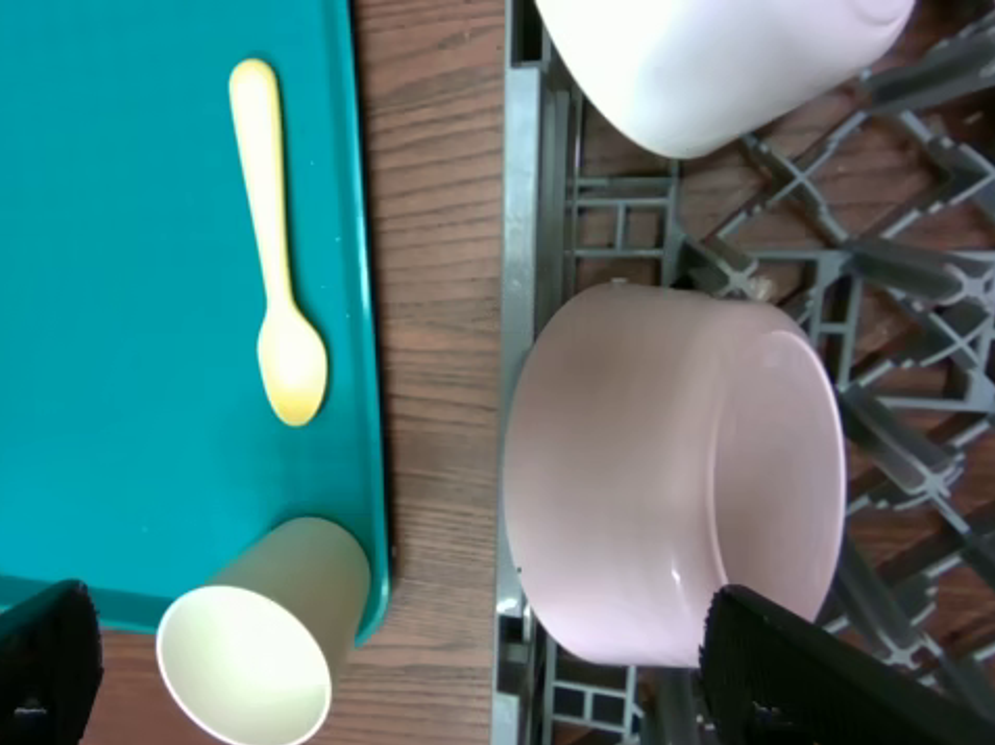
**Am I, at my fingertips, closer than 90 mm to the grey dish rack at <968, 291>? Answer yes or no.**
No.

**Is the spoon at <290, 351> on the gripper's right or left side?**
Left!

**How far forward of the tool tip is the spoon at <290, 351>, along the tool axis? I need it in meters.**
0.213 m in the pointing direction.

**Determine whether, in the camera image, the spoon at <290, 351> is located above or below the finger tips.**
The spoon at <290, 351> appears above the finger tips in the camera image.

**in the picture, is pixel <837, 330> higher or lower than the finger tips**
Pixel <837, 330> is higher in the picture.

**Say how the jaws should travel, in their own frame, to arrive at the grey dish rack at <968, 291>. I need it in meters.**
The gripper should go 0.138 m to the right, 0.022 m up and 0.086 m forward.

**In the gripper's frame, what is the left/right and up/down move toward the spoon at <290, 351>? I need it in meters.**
Aligning the claw with the spoon at <290, 351> in the gripper's frame takes 0.051 m to the left and 0.048 m down.

